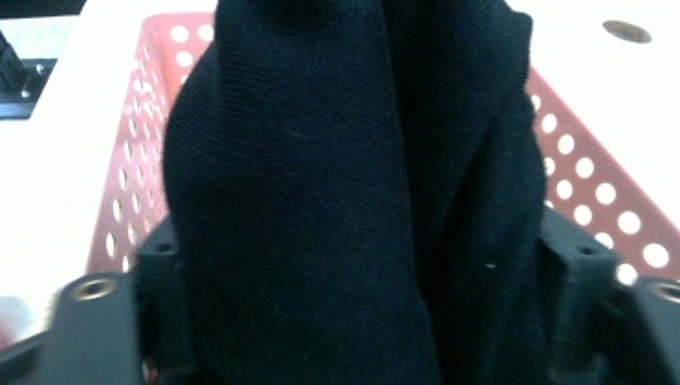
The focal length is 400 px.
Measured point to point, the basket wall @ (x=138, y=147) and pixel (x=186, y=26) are 8 centimetres apart.
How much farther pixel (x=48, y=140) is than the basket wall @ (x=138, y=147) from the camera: 7 centimetres.
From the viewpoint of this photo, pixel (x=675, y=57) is 40 centimetres away.
